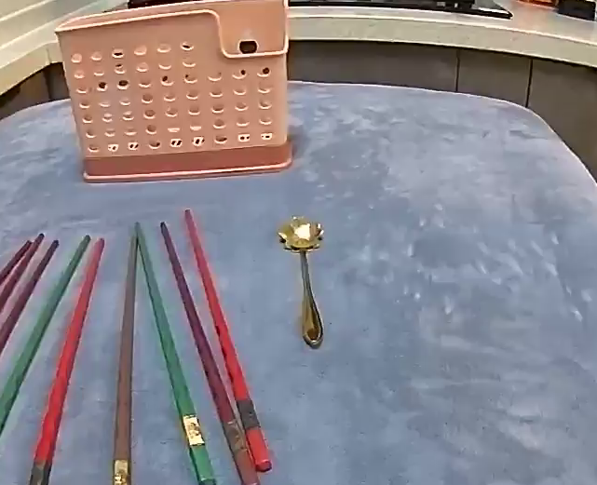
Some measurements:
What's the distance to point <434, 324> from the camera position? Around 12.7 inches.
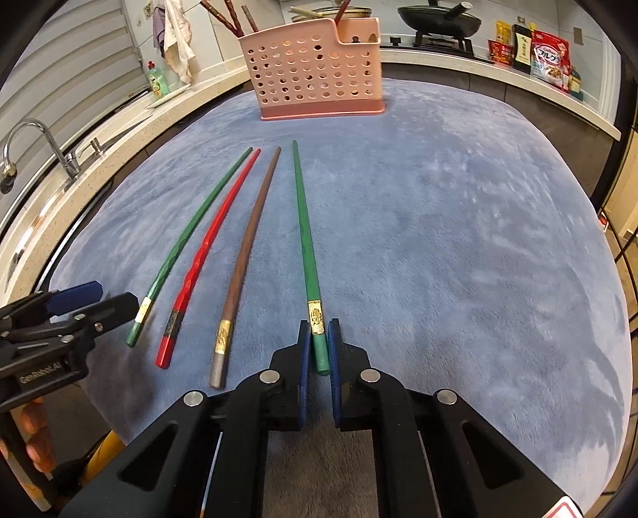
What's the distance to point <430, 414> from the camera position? Around 2.4 inches.
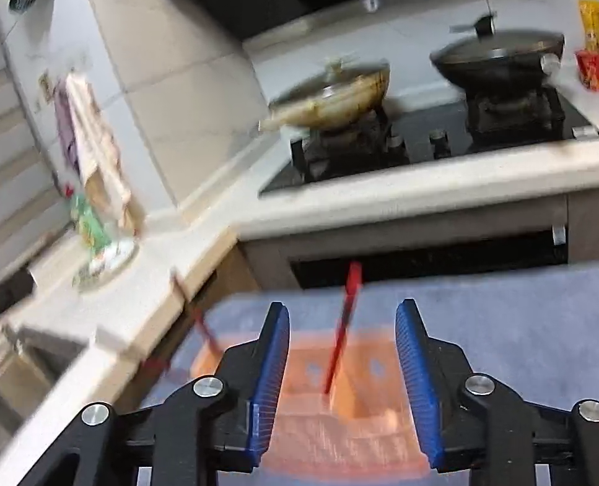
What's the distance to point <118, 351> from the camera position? Around 21.8 inches.
